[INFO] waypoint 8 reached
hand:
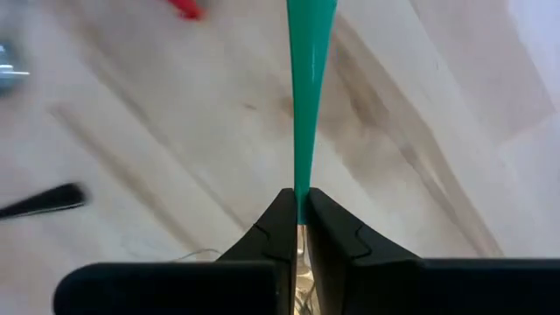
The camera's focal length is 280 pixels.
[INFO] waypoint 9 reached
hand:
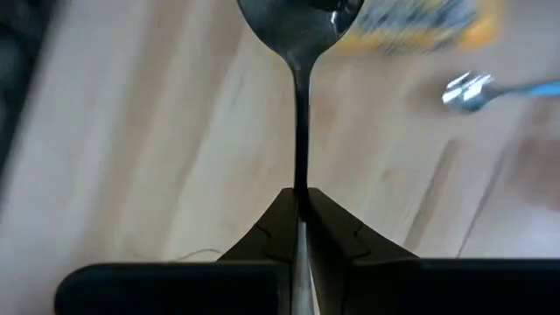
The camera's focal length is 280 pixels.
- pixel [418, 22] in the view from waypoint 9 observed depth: 16.9 centimetres.
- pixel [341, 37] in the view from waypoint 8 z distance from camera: 17.1 centimetres.
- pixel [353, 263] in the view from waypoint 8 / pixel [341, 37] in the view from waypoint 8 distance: 14.7 centimetres.
